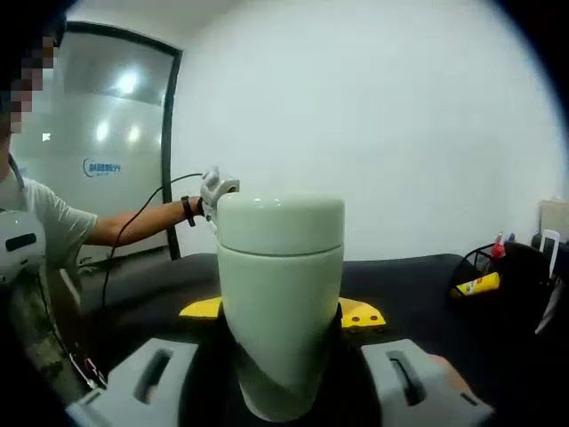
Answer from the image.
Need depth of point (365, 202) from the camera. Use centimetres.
Maybe 56.5cm.
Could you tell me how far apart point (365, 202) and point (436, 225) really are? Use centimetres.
I'd say 26.4cm.
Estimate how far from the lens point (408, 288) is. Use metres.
Point (408, 288) sits about 0.330m away.
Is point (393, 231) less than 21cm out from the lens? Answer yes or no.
no
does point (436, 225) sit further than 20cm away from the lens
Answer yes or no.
yes
